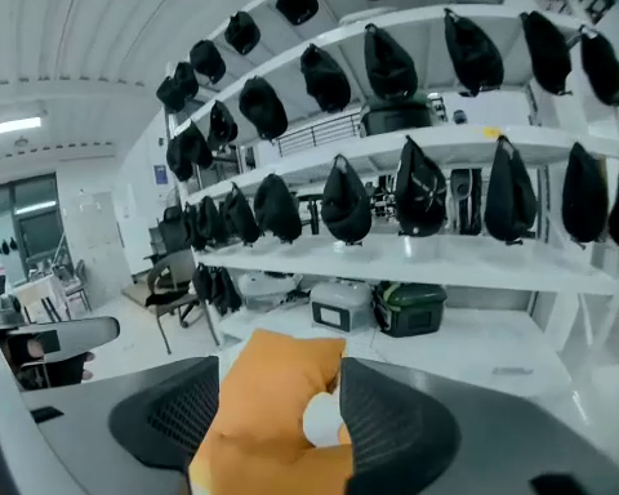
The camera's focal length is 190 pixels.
The camera's distance to pixel (199, 223) comes out to 85.9 centimetres.
Pixel (190, 96) is at a depth of 75.2 centimetres.
Relative to the camera, pixel (339, 267) sits at a depth of 67.6 centimetres.
